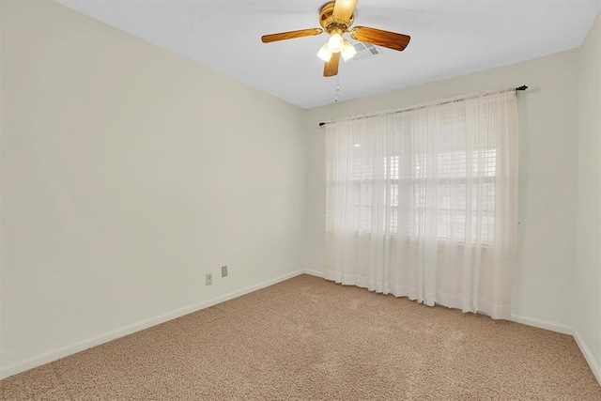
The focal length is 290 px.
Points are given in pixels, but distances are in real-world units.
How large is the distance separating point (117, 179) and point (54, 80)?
0.77 metres

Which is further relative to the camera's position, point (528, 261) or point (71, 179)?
point (528, 261)

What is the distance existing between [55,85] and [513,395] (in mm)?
3523

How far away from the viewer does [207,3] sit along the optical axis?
1934mm

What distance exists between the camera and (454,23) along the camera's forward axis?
2.11 metres

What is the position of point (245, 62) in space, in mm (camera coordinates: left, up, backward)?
(530, 1333, -2764)

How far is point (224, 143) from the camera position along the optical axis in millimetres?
3115

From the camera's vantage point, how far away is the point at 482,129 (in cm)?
275

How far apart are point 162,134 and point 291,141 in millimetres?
1824

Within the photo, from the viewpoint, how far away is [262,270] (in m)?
3.59

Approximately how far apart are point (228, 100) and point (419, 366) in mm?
2987

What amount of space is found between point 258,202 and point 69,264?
1.92 meters

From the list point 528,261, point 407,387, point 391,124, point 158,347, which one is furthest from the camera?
point 391,124

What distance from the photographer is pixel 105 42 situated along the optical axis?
2.20 meters

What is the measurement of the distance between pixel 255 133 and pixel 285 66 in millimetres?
923

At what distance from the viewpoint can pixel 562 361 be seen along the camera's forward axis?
2.03m

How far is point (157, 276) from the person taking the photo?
2.56 m

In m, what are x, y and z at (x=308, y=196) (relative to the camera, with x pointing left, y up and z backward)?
(-0.12, 0.06, -4.21)

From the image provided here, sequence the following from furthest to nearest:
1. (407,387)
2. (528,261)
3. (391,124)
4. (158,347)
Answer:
(391,124), (528,261), (158,347), (407,387)

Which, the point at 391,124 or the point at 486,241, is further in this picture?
the point at 391,124

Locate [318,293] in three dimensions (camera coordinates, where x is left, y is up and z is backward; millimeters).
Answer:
(-217, -1103, -3396)

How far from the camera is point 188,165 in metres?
2.77
